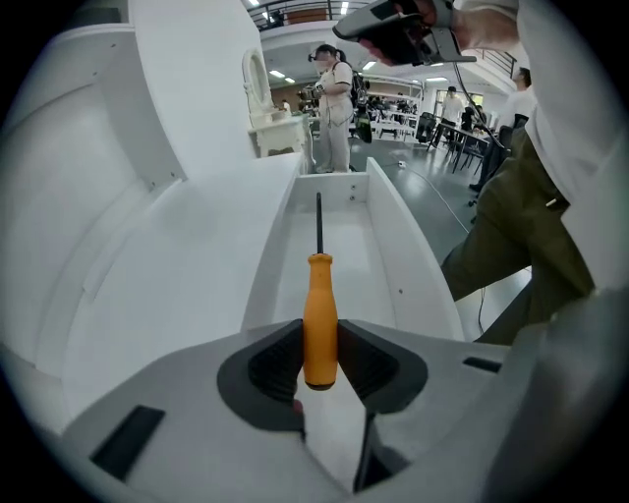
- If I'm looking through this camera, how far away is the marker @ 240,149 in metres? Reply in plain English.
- This image doesn't seem to have a marker in it.
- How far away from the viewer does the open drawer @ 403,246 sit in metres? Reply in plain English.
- That's 0.177 meters.
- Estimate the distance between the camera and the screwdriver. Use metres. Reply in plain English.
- Somewhere near 0.108 meters.
